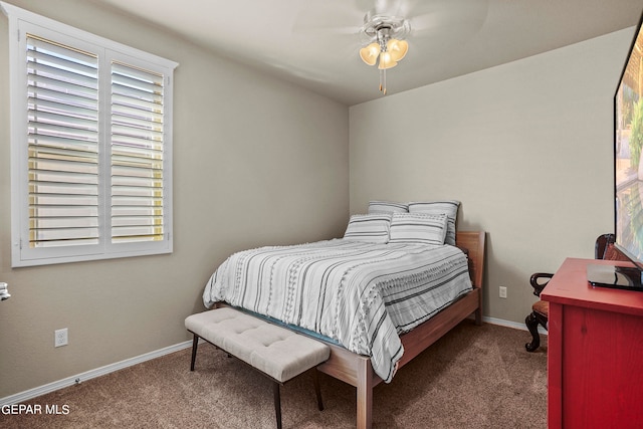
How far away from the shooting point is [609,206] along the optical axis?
104 inches

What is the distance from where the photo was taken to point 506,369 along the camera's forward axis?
2.29m

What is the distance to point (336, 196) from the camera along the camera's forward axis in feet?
13.8

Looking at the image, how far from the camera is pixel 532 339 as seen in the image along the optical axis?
2.60m

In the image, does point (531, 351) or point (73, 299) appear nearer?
point (73, 299)

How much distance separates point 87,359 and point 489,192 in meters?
3.68

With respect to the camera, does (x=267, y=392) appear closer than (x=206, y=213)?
Yes

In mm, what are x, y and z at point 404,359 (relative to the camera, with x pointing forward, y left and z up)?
(1935, -497, -867)

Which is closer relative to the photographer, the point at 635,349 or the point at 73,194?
the point at 635,349

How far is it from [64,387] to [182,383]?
73 centimetres

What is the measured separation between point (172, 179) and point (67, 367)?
1446mm

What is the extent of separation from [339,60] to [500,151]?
1821 mm

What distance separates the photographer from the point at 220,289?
2.61 metres

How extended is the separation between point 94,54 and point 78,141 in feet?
1.99

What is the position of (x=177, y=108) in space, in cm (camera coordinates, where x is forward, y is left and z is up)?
(264, 118, 87)

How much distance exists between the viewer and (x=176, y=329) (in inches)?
104

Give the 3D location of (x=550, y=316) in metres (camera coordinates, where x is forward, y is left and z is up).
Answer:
(0.96, -0.68, -0.30)

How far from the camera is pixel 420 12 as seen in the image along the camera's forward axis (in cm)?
225

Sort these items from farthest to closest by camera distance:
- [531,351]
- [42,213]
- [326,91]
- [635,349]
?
[326,91]
[531,351]
[42,213]
[635,349]

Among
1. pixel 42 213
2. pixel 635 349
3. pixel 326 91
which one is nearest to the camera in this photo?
pixel 635 349

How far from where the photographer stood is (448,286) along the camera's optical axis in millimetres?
2613

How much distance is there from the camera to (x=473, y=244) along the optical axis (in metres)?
3.29

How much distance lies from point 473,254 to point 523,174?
0.90 metres
